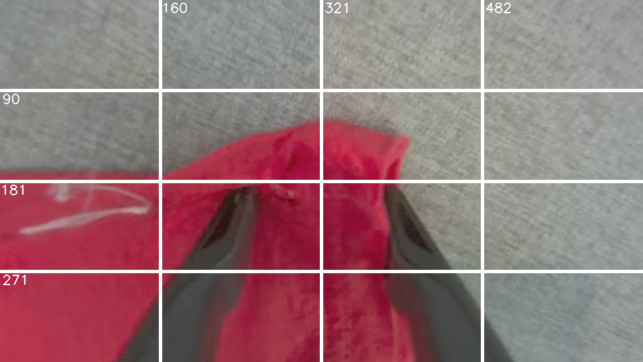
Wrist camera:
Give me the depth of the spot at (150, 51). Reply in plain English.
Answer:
It's roughly 9.2cm from the lens.
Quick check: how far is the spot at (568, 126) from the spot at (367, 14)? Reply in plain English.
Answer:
About 5.9cm apart.
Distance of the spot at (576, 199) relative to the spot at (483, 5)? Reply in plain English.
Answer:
5.7cm
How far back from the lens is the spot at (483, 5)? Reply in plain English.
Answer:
Close to 9.4cm.
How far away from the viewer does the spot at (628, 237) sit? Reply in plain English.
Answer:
Close to 11.1cm.
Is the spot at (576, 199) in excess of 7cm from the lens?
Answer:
Yes.
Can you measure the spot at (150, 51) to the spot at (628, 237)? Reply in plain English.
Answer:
About 13.6cm.
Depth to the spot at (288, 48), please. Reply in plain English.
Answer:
That's 9.5cm.
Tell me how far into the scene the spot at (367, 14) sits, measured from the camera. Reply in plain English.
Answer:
Its depth is about 9.3cm.
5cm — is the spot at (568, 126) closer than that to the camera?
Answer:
No.
